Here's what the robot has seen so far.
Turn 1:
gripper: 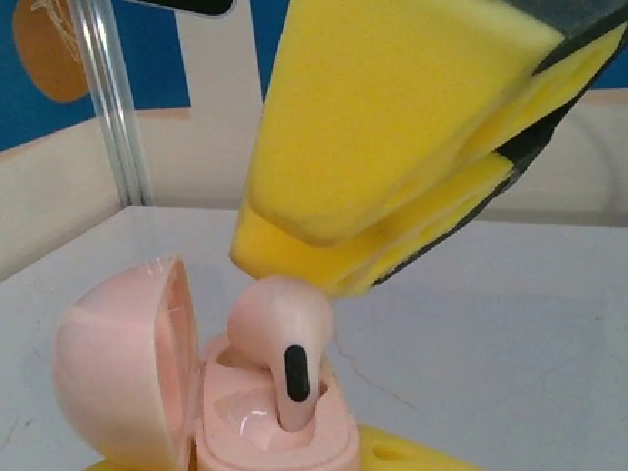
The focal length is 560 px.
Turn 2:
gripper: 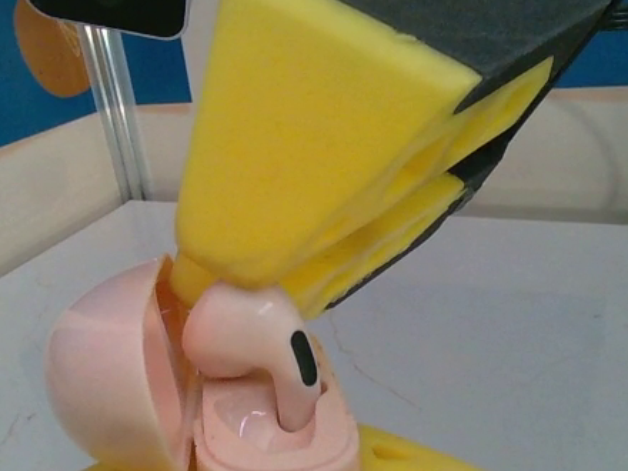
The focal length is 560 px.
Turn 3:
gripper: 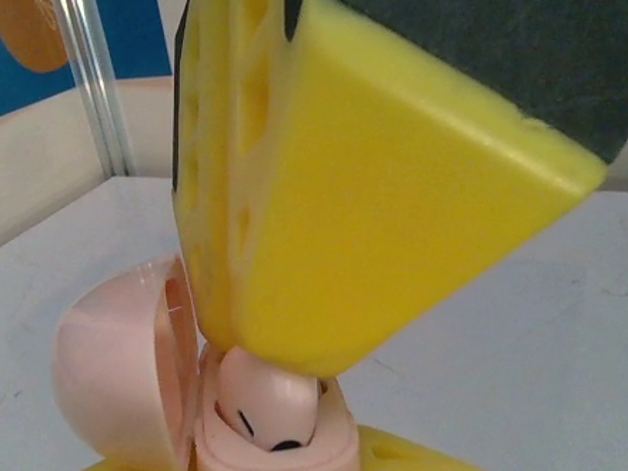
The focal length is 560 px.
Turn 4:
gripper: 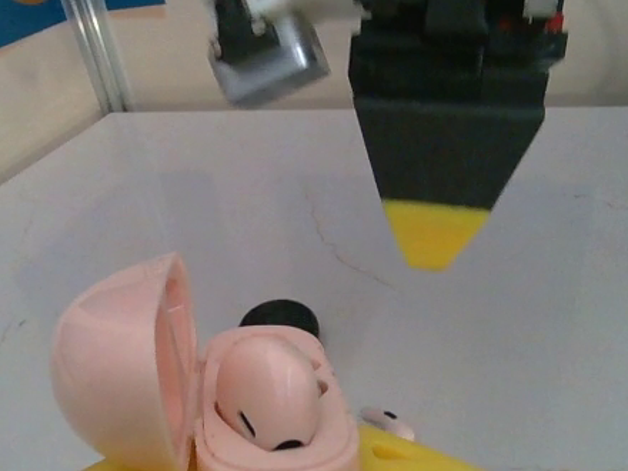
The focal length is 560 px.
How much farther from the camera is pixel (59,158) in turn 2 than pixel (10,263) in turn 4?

251mm

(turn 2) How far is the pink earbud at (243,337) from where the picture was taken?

Approx. 70mm

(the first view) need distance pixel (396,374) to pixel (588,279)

Approx. 210mm

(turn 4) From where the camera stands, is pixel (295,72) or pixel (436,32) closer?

Pixel (436,32)

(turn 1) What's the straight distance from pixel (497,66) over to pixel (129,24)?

Approx. 791mm

